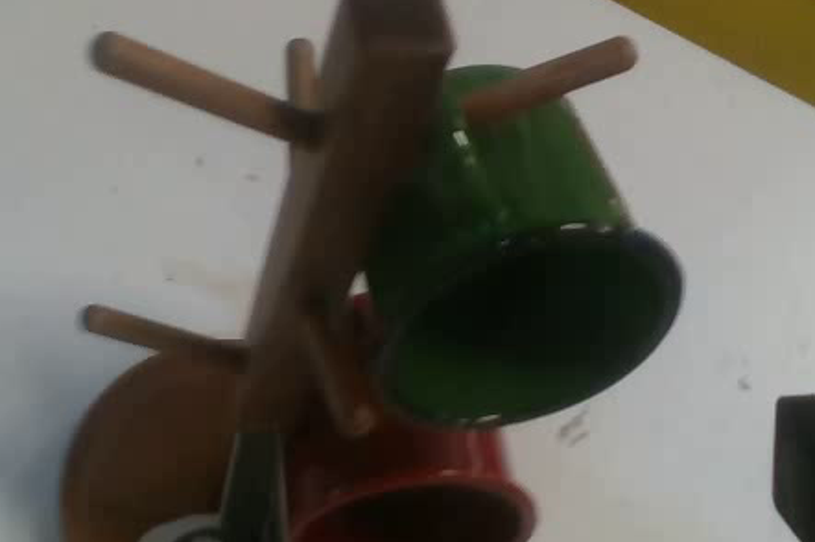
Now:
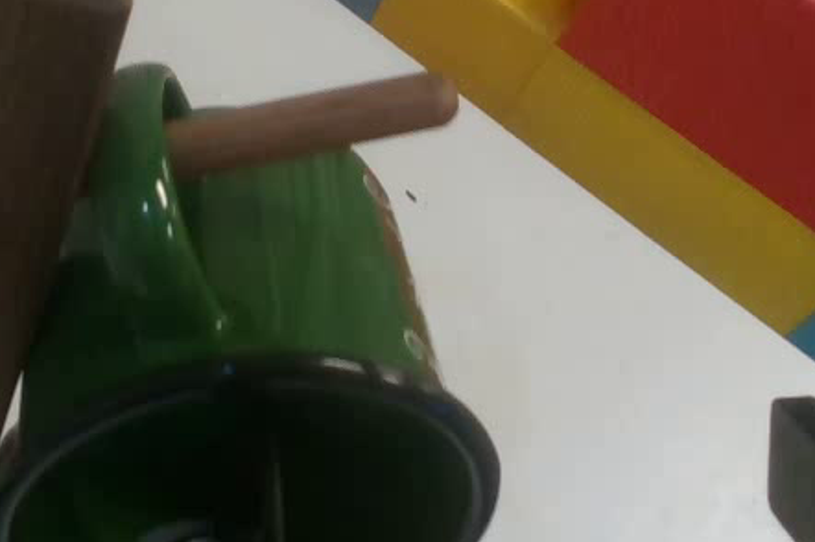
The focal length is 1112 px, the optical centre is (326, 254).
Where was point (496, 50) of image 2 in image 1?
out of view
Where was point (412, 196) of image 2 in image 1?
hidden
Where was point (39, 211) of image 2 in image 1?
[393, 164]
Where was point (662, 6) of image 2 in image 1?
out of view
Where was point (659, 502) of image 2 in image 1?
[789, 301]
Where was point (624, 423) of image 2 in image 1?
[751, 241]
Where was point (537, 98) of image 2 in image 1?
out of view
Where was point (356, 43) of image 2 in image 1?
out of view
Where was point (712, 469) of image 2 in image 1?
out of view
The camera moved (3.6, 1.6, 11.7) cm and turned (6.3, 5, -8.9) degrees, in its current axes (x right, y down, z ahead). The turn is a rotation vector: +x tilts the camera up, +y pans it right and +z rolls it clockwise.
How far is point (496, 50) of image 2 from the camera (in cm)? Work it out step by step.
Match in image 1: out of view, so can't triangulate
Depth by eye ≈ 95.4 cm
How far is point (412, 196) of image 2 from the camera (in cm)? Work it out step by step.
Match in image 1: hidden, so can't triangulate
Depth by eye ≈ 60.5 cm
